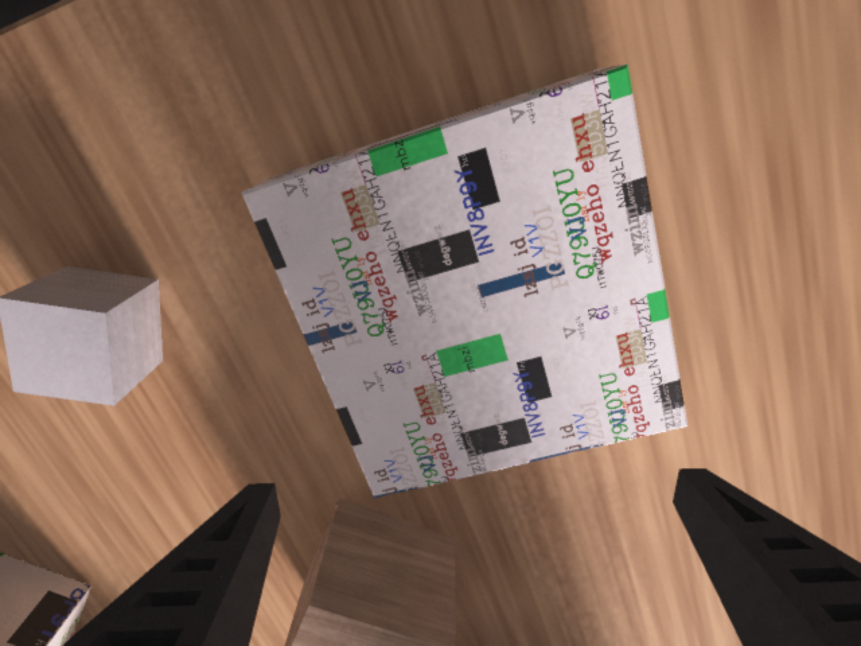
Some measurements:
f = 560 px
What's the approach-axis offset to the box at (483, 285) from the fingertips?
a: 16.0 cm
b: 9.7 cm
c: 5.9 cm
c: 5.9 cm
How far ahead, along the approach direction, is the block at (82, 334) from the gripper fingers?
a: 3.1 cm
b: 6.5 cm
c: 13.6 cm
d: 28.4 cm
b: 6.5 cm
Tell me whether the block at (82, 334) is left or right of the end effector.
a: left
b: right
a: left
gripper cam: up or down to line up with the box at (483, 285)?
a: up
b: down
a: up
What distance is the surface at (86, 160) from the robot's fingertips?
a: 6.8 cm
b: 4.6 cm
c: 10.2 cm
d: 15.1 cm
d: 15.1 cm
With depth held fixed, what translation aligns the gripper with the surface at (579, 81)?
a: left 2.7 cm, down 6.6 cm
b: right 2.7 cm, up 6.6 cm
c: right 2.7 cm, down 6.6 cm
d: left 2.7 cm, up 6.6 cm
b: right 2.7 cm, up 6.6 cm
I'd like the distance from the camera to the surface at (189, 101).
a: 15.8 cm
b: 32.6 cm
a: 15.8 cm
